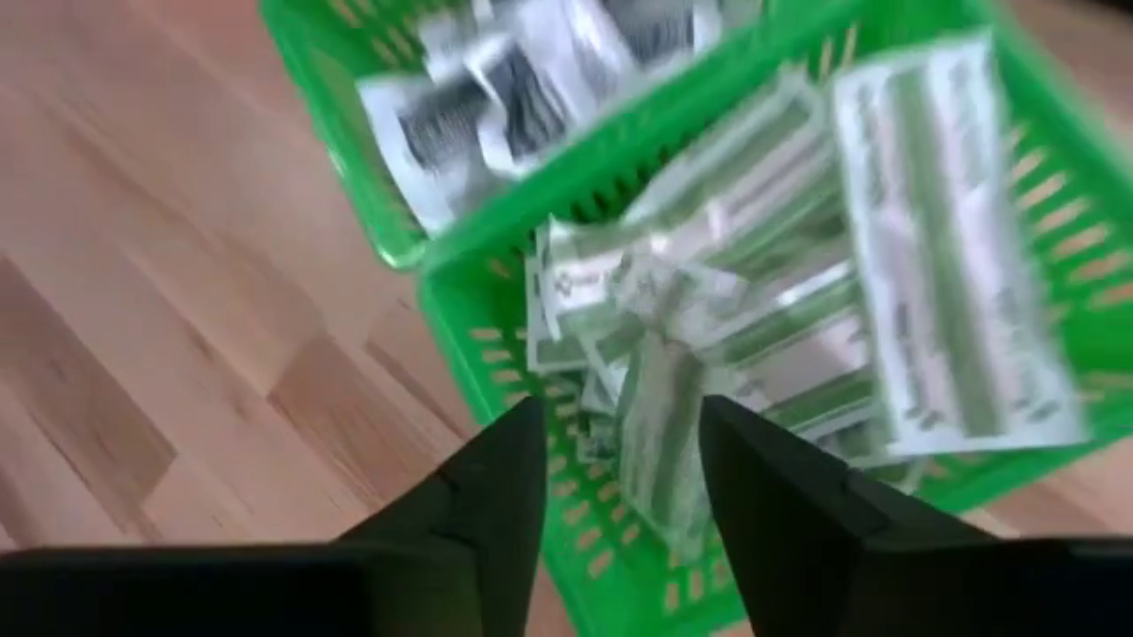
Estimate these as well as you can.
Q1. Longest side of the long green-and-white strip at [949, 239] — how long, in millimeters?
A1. 90 mm

